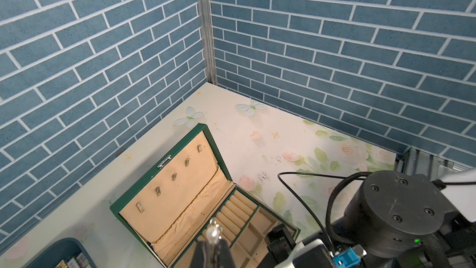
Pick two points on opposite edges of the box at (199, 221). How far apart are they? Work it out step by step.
True size ≈ 22.6 cm
Endpoints: (157, 259), (239, 187)
Size in pixels = √((239 − 157)² + (259 − 187)²) = 109 px
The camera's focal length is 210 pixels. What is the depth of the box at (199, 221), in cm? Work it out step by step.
Distance from the camera = focal length × true size ÷ size in pixels = 210 × 22.6 ÷ 109 = 43.5 cm
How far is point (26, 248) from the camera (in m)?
0.530
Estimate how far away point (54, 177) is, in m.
0.573
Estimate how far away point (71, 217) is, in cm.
57.2
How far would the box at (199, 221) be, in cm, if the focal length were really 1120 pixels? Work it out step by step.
Distance from the camera = focal length × true size ÷ size in pixels = 1120 × 22.6 ÷ 109 = 232.2 cm
